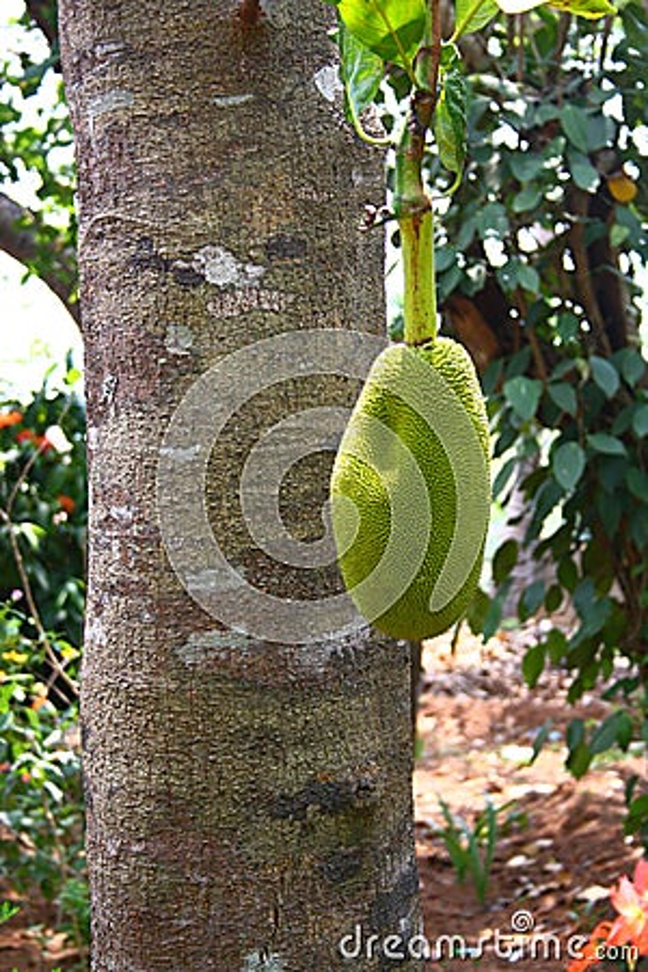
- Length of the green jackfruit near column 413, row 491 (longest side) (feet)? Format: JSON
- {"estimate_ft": 0.9}
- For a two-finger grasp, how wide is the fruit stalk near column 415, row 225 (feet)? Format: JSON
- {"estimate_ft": 0.1}
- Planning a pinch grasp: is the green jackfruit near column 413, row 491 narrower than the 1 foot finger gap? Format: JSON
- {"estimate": true}
